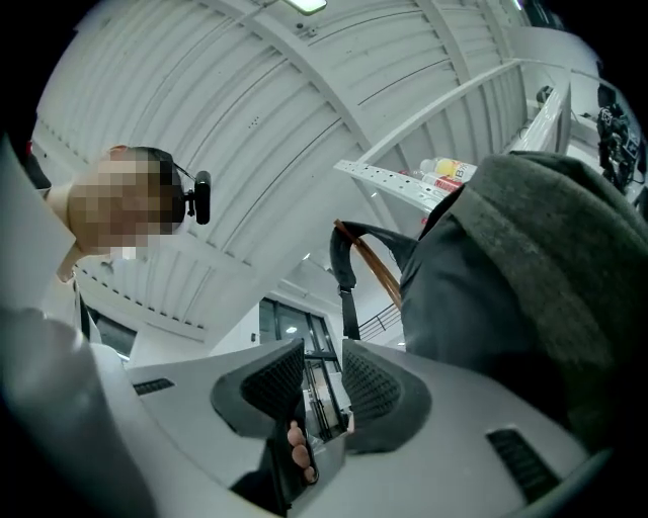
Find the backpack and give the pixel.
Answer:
[527,284]

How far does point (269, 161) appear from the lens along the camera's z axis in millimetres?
1188

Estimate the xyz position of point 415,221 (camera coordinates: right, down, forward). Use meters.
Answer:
(0.481, -0.217, 0.724)

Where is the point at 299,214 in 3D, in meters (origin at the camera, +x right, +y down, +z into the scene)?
(-0.272, -0.511, 1.607)

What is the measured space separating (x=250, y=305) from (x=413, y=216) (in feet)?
6.88

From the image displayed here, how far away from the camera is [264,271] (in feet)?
5.81

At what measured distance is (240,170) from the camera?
1155 mm

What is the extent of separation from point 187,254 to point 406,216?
1.93 m

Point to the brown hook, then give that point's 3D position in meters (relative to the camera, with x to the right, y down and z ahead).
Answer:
(380,268), at (0.129, 0.015, 0.342)

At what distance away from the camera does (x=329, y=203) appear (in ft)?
5.33

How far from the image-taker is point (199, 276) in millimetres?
1657

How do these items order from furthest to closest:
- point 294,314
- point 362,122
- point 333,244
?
point 294,314 > point 362,122 > point 333,244

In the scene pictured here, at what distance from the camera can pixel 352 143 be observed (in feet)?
4.16

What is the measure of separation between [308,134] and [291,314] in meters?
5.20

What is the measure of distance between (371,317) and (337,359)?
1929 mm

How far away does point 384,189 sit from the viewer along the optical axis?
0.35 m

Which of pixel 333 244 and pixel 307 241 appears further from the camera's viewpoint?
pixel 307 241

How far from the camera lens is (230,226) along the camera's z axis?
1.44m
